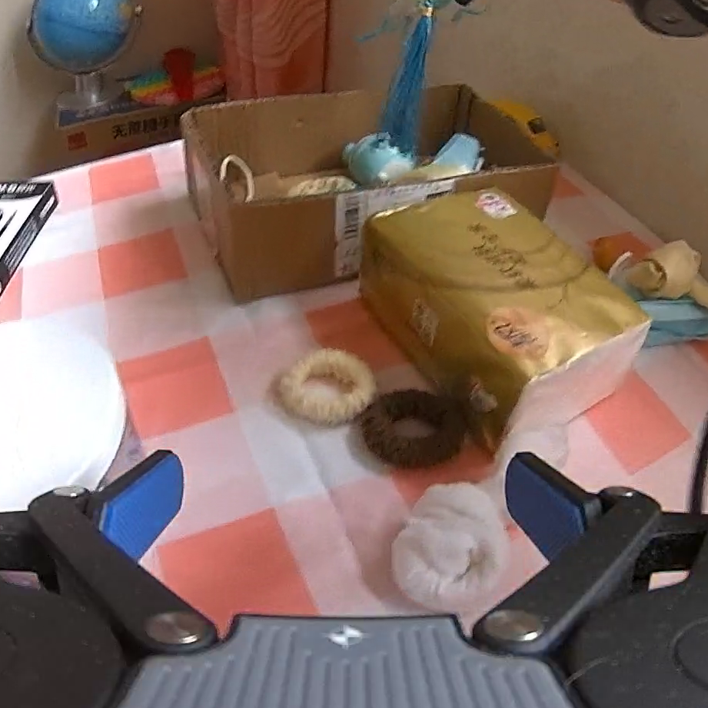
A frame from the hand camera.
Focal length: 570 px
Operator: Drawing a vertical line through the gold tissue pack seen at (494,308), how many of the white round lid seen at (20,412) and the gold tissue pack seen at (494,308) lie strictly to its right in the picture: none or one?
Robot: none
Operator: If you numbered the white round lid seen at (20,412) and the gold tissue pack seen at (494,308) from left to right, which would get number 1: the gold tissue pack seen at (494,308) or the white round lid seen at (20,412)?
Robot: the white round lid
